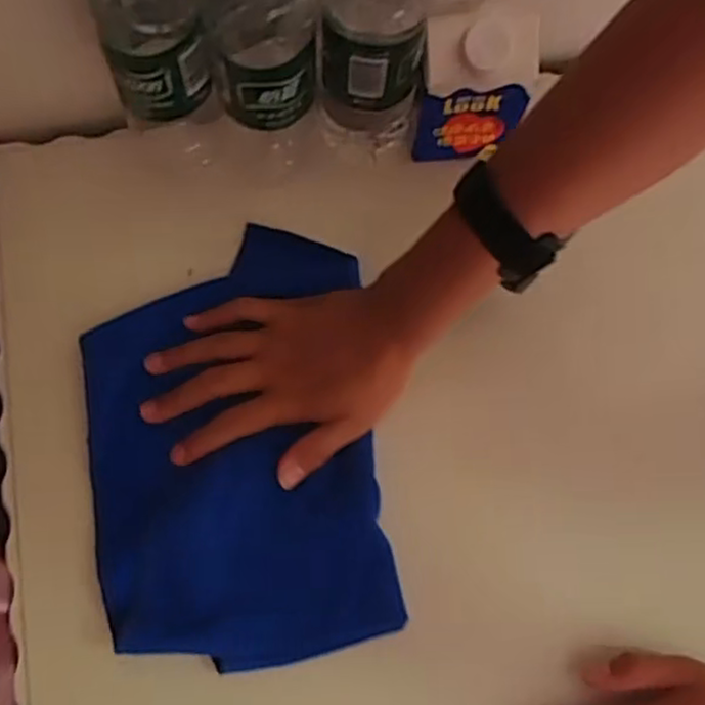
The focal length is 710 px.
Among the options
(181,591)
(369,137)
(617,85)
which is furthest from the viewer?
(369,137)

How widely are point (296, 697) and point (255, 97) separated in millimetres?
392

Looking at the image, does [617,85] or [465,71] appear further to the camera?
[465,71]

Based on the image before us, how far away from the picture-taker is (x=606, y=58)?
0.348m

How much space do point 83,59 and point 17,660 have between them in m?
0.393

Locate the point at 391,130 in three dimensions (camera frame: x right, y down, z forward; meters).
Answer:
(0.026, -0.149, 0.515)

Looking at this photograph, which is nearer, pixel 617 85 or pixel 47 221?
pixel 617 85

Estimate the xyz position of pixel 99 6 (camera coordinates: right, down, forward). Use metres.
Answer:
(-0.150, -0.199, 0.443)

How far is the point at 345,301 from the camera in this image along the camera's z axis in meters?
0.450

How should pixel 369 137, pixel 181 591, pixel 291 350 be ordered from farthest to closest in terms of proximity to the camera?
pixel 369 137 > pixel 291 350 > pixel 181 591

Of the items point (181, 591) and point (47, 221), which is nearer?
point (181, 591)

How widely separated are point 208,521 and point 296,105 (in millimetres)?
260

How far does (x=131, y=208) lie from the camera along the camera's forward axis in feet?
1.665

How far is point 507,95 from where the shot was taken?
1.605 feet

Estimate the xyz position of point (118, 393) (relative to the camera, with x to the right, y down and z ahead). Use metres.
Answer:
(-0.151, 0.030, 0.450)

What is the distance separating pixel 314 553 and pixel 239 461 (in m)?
0.074

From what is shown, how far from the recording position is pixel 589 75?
1.156ft

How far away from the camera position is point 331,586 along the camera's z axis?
411 millimetres

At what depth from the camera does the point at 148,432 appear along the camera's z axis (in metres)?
0.442

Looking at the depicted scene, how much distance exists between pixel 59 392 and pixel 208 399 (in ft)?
0.349

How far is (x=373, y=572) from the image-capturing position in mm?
416

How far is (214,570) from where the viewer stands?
0.408 meters

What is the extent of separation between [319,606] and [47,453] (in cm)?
20.5
